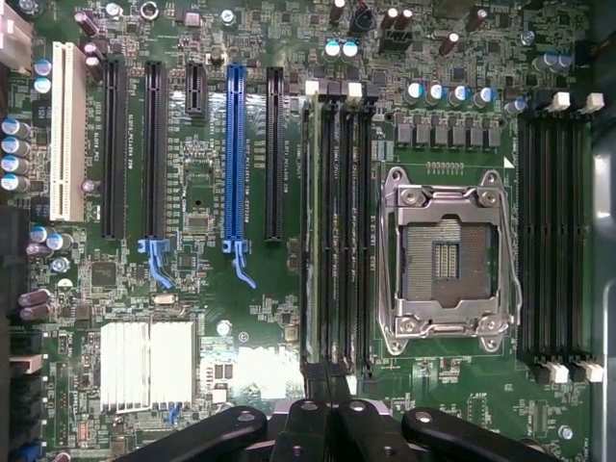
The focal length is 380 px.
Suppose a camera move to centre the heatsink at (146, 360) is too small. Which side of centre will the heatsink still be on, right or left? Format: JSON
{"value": "left"}

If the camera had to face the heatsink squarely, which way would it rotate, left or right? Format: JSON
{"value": "left"}

